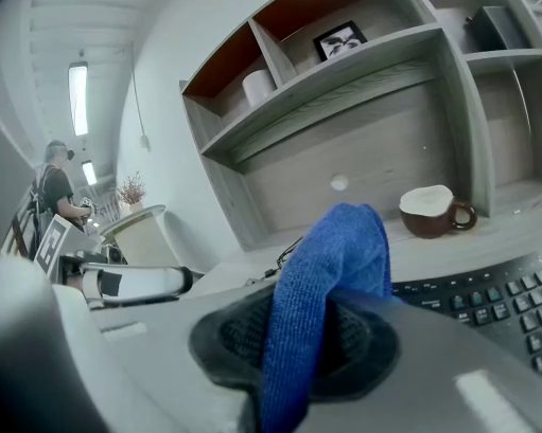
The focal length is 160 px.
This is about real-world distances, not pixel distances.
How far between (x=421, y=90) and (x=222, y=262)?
720mm

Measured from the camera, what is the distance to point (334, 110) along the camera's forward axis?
306 mm

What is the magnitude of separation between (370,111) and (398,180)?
181mm

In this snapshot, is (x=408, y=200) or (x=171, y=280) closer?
(x=171, y=280)

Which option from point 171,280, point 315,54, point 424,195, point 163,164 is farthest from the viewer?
point 163,164

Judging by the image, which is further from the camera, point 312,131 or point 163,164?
point 163,164

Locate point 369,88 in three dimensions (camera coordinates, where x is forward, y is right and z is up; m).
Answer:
(0.239, 0.204, 0.279)

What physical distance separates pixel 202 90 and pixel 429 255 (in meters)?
0.713

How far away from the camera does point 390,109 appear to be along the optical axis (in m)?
0.247

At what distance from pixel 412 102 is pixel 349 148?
0.614 ft

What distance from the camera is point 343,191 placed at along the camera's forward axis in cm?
39.8

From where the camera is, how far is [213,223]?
925 mm

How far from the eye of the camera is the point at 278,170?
0.482 meters

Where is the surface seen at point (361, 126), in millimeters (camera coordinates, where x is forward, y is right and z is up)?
(303, 208, 214)

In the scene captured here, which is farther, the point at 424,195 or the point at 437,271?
the point at 424,195

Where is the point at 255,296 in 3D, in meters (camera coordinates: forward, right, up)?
(0.088, -0.010, -0.046)

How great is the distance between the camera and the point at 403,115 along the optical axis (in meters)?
0.237

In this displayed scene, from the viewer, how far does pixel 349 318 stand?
0.066 m

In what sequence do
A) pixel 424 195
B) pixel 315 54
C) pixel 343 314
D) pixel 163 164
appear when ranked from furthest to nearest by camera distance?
1. pixel 163 164
2. pixel 315 54
3. pixel 424 195
4. pixel 343 314

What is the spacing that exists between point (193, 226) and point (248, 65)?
3.317 ft

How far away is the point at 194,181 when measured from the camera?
87.0 centimetres

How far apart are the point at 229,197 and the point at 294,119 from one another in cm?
30.2

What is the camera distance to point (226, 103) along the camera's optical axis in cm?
47.7
